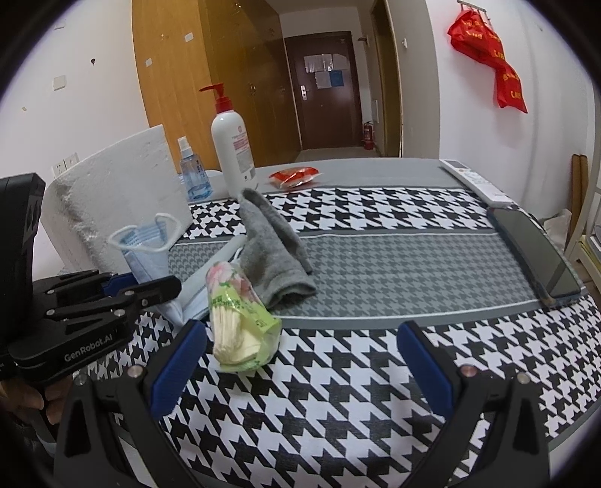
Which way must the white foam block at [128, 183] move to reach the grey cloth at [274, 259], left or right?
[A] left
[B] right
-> [B] right
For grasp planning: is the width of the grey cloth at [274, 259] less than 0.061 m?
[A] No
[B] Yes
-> [B] Yes
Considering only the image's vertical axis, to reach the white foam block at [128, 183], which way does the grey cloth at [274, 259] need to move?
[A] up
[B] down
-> [A] up
